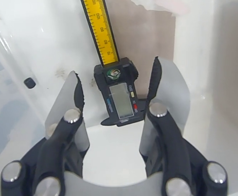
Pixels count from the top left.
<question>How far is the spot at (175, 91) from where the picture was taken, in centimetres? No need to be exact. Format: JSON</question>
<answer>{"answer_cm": 10}</answer>
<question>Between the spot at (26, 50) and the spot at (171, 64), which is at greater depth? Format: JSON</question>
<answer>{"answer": "spot at (26, 50)"}</answer>
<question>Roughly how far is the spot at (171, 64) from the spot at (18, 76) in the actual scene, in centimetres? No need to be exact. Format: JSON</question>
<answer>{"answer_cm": 12}</answer>
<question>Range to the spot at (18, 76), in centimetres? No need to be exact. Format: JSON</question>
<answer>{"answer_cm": 14}</answer>
